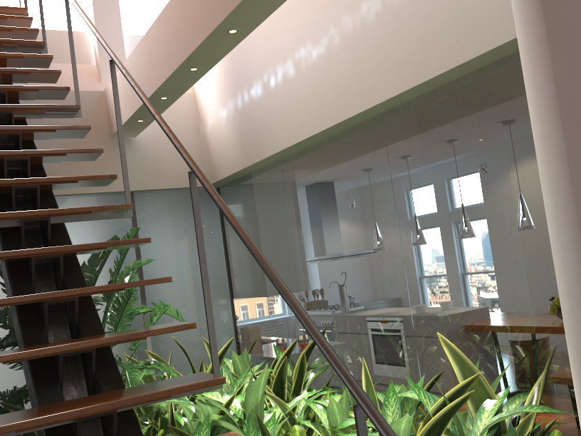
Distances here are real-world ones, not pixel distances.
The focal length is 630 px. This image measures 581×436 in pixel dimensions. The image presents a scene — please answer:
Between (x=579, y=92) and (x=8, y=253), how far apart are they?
74.5 inches

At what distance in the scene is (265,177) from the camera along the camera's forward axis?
4.75 metres

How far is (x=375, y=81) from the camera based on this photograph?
10.8 ft

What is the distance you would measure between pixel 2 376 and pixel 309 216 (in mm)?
2506

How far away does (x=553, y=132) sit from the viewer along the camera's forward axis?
56.1 inches

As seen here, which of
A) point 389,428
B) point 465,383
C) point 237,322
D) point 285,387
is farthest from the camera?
point 237,322

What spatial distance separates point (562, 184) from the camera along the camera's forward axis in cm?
141

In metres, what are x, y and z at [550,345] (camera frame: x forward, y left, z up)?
(2.64, -1.09, -0.54)

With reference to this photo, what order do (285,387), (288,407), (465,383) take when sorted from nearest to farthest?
1. (465,383)
2. (288,407)
3. (285,387)

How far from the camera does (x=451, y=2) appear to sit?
109 inches

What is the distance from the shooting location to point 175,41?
3620 mm

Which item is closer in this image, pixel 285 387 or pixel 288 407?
pixel 288 407

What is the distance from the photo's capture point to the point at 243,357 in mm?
4431

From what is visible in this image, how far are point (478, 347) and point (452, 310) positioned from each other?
0.73 feet

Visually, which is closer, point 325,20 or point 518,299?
point 518,299

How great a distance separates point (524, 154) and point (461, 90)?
48 centimetres

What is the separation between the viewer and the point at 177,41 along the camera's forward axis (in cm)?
359

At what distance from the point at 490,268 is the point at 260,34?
2.36m

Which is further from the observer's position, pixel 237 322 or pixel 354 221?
pixel 237 322

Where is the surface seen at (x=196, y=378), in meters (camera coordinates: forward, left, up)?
(1.99, 0.30, -0.51)

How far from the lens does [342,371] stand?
4.50ft

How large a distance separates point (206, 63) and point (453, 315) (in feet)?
6.38

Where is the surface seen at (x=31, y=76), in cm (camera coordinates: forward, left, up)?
(379, 155, 84)
